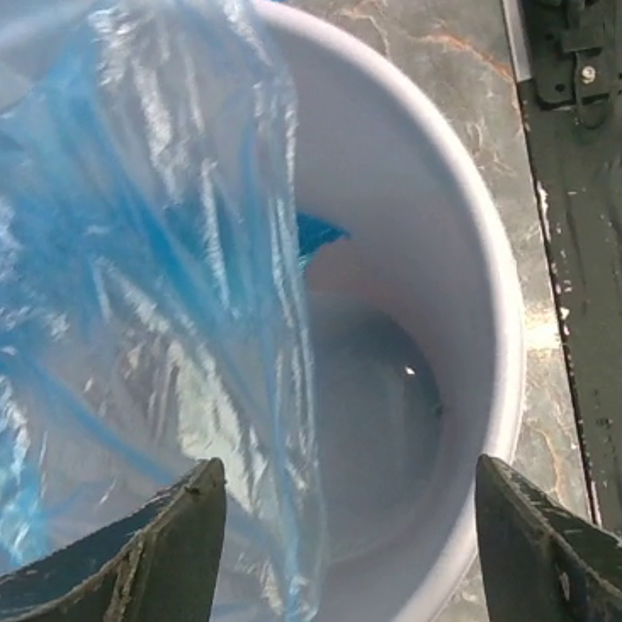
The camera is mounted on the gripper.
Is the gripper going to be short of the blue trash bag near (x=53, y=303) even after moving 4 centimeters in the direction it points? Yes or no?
yes
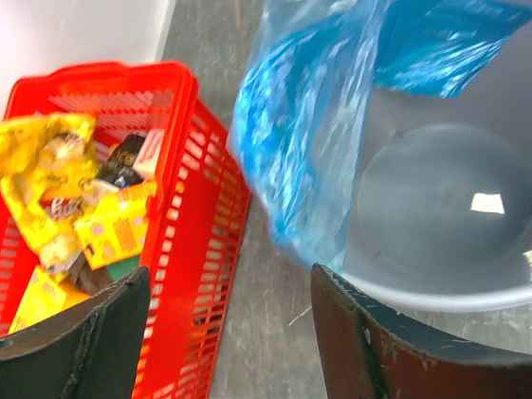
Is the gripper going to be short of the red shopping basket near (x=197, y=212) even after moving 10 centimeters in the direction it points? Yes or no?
yes
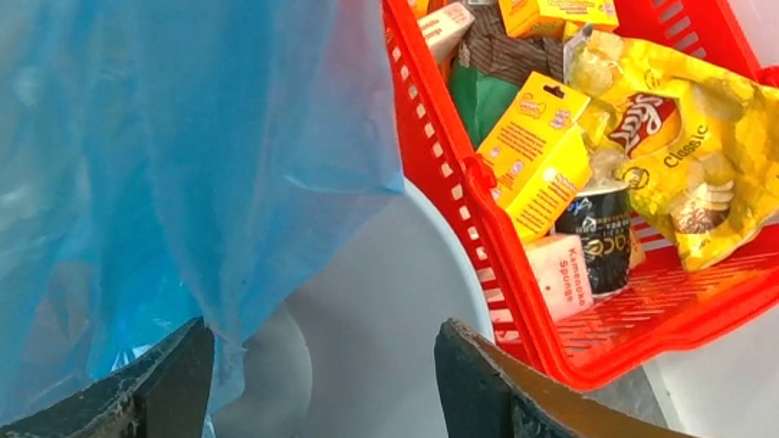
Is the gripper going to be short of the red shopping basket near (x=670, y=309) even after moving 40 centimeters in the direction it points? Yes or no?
no
